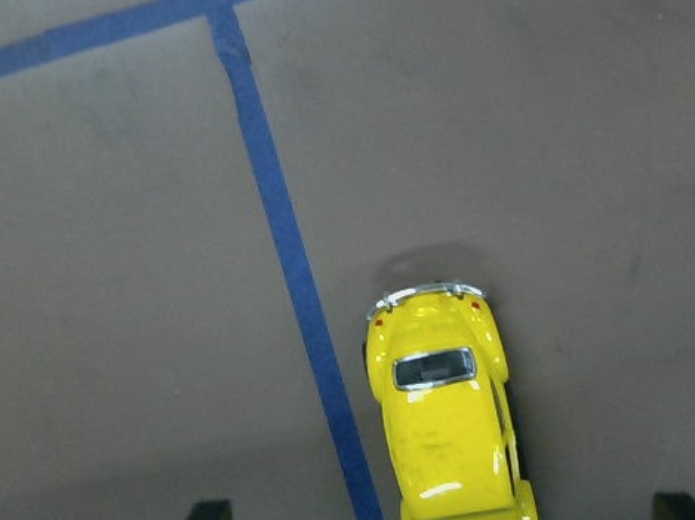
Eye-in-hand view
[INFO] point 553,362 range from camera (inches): 9.6
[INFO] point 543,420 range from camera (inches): 9.7
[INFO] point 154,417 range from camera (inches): 10.5
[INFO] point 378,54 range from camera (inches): 9.3
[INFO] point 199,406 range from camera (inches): 10.4
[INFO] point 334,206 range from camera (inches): 9.7
